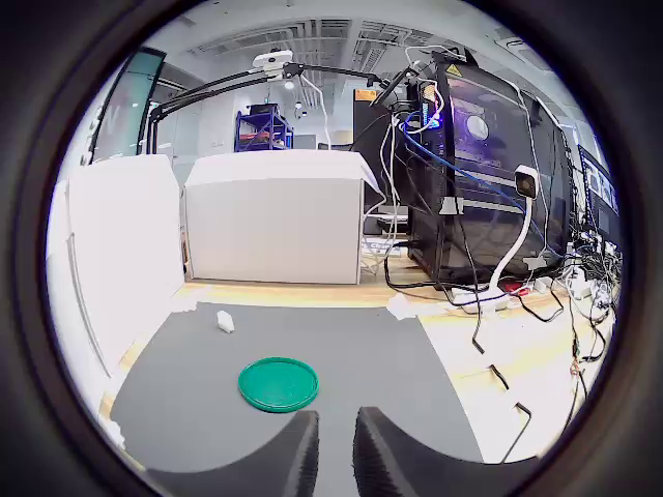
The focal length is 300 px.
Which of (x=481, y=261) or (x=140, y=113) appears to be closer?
(x=481, y=261)

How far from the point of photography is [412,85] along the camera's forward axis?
0.534 metres

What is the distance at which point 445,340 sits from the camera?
1.169 feet

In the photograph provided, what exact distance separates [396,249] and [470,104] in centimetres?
46.3

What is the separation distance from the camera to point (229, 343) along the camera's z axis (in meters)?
0.346

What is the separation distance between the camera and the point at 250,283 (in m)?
0.543

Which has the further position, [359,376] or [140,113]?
[140,113]

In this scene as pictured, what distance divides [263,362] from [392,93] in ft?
1.715

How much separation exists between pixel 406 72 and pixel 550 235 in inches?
19.86

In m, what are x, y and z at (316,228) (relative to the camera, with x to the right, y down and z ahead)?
(-0.031, -0.049, 0.509)

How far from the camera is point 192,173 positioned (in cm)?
49.4

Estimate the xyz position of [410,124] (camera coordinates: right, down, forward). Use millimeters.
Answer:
(163, -283, 546)

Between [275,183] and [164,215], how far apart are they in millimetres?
217

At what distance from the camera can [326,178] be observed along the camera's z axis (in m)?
0.479

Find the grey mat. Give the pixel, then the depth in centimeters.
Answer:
(342, 342), 36.3 centimeters

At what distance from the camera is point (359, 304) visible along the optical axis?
467 millimetres

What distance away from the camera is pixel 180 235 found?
0.505 m

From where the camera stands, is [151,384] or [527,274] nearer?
[151,384]
